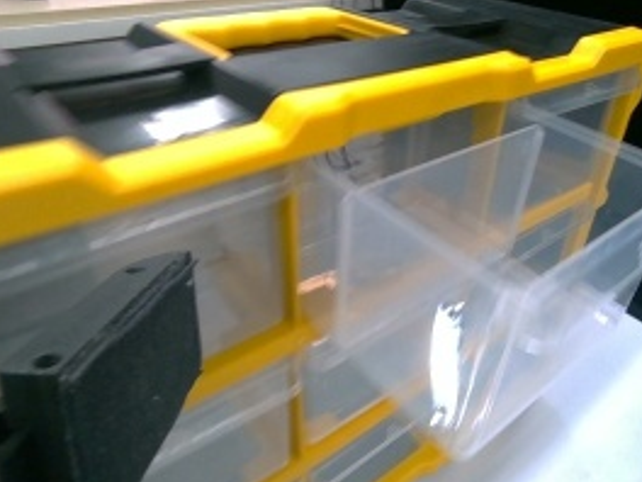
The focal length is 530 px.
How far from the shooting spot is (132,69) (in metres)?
0.21

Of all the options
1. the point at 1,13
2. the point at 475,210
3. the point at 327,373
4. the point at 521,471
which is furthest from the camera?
the point at 1,13

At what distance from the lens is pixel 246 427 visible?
247mm

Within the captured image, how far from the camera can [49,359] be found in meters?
0.07

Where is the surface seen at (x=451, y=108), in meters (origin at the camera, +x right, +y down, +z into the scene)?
(0.057, -0.058, 0.225)

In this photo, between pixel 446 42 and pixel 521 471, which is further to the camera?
pixel 521 471

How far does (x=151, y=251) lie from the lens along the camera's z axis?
17.2 cm

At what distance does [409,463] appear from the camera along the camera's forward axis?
1.256 feet

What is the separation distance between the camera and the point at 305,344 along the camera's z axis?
23.8 centimetres

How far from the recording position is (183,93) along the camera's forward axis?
0.21m

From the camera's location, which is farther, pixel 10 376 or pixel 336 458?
pixel 336 458

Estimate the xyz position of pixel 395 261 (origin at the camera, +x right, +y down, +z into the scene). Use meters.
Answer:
(0.025, 0.007, 0.171)

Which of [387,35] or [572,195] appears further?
[387,35]

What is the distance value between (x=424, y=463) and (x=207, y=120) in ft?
1.01

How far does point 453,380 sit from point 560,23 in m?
0.26

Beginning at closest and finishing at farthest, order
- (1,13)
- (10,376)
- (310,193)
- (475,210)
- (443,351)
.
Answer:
(10,376) < (443,351) < (310,193) < (475,210) < (1,13)

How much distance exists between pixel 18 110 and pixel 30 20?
1.34 m

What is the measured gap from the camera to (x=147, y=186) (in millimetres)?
156

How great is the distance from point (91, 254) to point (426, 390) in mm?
118

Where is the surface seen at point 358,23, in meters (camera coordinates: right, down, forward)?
(0.023, -0.128, 0.309)

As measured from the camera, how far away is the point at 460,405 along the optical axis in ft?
0.56

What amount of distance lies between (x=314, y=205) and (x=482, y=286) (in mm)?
77

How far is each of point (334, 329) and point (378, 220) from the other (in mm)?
68
